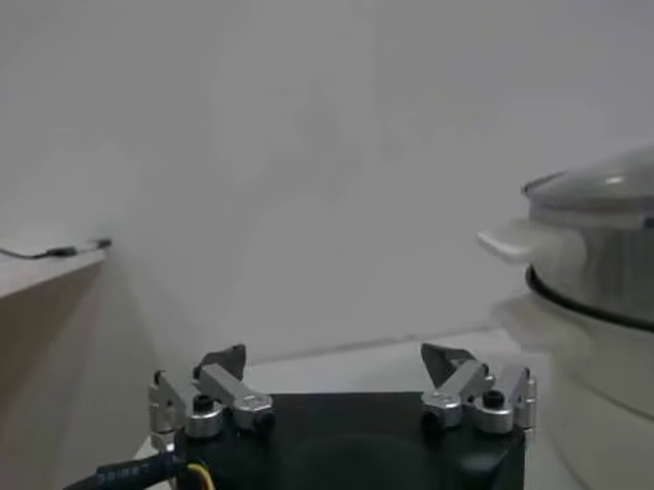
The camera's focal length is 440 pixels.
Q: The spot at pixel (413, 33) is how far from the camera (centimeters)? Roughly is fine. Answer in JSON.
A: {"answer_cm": 58}
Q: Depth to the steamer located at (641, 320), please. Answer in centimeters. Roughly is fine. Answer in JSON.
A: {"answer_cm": 24}
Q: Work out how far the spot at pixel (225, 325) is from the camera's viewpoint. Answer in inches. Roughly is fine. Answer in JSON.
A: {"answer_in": 25}
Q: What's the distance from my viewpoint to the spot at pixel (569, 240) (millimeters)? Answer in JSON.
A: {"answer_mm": 267}
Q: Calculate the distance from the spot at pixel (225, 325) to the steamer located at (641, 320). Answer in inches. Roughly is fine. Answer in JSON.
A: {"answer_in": 20}
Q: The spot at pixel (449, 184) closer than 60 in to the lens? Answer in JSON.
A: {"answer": true}
